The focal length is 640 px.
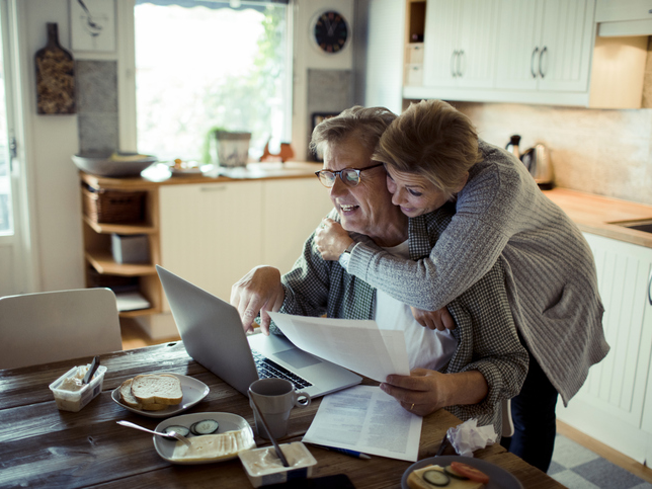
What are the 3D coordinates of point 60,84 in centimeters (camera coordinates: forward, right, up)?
(358, -148, 89)

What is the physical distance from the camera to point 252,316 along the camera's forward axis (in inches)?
63.0

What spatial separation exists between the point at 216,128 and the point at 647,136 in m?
2.40

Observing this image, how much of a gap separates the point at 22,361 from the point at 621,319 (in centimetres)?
212

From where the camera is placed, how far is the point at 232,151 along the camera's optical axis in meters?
3.95

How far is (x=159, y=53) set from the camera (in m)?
3.98

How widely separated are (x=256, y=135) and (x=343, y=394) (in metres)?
3.28

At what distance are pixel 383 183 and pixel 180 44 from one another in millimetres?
2944

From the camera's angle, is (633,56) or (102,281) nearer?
(633,56)

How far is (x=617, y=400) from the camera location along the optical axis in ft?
8.35

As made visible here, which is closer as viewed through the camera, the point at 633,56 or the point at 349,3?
the point at 633,56

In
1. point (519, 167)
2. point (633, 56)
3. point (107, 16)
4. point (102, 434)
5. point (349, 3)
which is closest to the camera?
point (102, 434)

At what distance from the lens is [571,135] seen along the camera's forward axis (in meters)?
3.31

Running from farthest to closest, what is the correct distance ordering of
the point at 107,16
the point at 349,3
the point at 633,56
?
the point at 349,3, the point at 107,16, the point at 633,56

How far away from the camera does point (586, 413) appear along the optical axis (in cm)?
272

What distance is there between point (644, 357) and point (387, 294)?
1.41 meters

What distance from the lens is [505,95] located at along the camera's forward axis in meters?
3.23

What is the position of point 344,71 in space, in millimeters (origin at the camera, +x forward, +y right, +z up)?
(4527, 133, 1227)

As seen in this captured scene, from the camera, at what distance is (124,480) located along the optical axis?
106 centimetres

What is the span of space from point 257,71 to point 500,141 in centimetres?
169

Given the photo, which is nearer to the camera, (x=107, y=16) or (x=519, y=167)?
(x=519, y=167)

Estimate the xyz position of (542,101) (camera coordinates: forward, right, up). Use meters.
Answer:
(3.00, 1.02, 0.67)

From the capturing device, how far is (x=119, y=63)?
3.77 m
